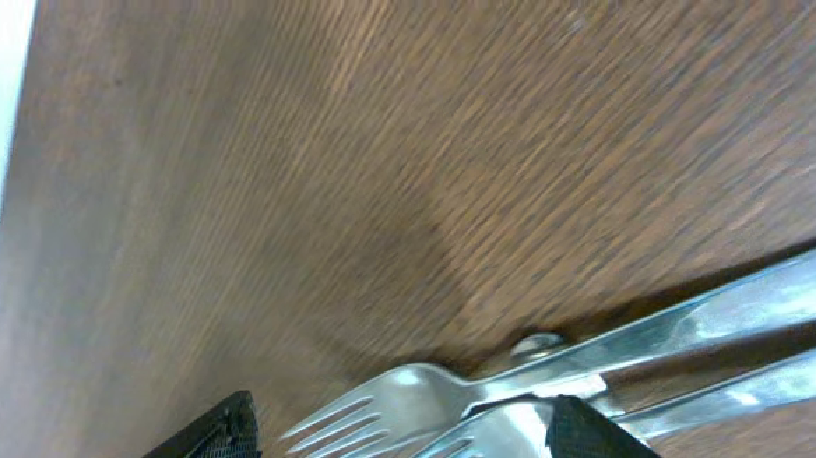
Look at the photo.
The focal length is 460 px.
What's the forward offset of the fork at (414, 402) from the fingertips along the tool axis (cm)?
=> Roughly 4.9 centimeters
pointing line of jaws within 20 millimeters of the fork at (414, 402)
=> No
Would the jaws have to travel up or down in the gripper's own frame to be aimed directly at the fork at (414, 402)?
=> Down
